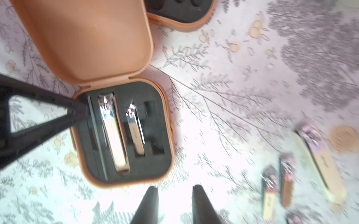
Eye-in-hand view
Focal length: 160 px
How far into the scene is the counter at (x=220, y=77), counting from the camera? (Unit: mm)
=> approximately 174 millimeters
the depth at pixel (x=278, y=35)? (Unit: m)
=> approximately 0.166 meters
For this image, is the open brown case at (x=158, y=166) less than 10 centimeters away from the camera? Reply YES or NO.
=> NO
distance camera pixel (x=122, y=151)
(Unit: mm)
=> approximately 177 millimeters
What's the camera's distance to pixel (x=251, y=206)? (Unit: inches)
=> approximately 7.6 inches
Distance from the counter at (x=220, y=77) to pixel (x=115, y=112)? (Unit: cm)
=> approximately 11.8 centimeters
